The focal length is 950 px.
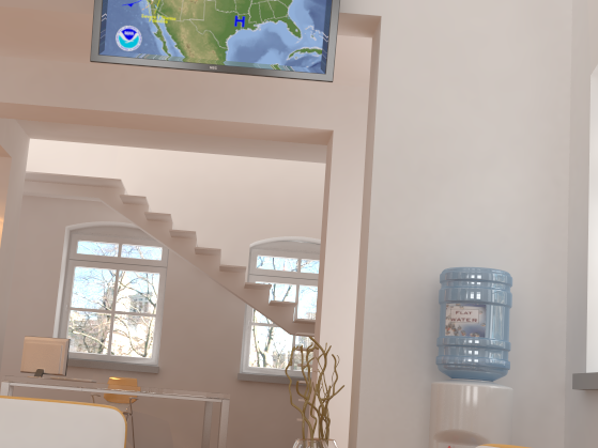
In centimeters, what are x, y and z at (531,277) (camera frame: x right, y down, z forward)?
(129, 30, 537)

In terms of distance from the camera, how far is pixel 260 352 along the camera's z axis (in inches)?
536

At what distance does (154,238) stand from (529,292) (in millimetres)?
6561

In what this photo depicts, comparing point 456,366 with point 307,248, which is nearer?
point 456,366

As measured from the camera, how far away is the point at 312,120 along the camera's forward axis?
799 cm

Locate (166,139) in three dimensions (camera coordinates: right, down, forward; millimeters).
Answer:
(-1435, -914, 10187)

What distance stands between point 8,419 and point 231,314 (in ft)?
25.2

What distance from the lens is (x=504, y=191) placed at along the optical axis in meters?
5.45

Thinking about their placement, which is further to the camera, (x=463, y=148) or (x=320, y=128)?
(x=320, y=128)

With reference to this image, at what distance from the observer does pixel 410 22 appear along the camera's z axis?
5.59m

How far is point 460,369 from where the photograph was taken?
4855 millimetres

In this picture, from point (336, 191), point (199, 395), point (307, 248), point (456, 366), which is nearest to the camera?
point (456, 366)

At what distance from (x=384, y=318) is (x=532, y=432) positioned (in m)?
1.00

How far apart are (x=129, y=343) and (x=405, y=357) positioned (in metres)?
8.83

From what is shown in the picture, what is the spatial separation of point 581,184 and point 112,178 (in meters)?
7.55

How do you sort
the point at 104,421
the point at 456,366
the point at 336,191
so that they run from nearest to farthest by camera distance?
the point at 104,421 → the point at 456,366 → the point at 336,191

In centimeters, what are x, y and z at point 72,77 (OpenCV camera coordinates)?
(-191, -123, 789)

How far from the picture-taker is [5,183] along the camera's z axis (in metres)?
9.72

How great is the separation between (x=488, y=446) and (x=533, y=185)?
8.36 feet

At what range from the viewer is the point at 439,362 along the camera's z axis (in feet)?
16.3

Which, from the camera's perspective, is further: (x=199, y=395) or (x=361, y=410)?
(x=199, y=395)

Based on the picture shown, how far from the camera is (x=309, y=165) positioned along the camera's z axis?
1199 centimetres

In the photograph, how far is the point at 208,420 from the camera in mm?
10418
